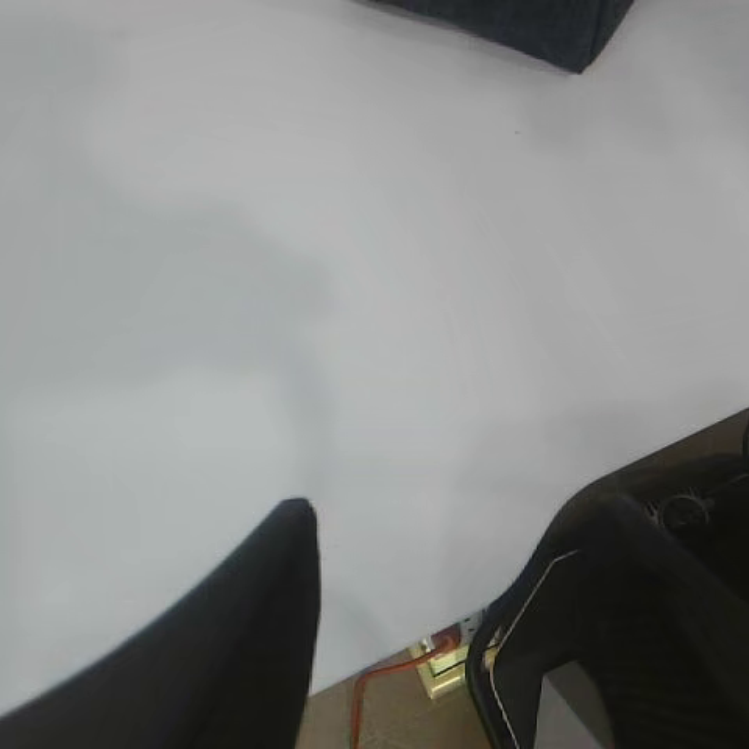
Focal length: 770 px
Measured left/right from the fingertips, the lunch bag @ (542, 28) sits 1.6 in right.
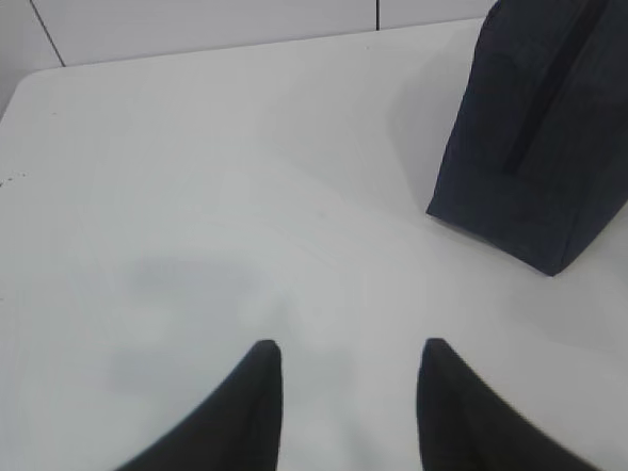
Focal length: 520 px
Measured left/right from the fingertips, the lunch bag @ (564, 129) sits 5.8 in right.
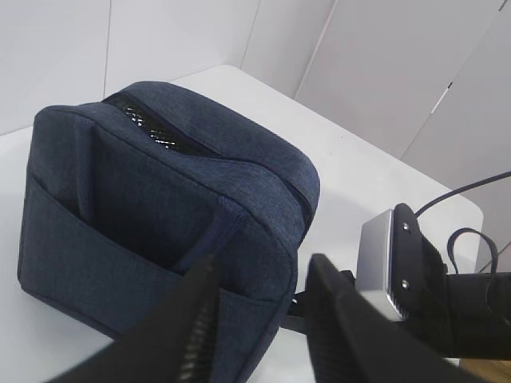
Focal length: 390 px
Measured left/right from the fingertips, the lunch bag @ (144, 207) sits 3.1 in left.
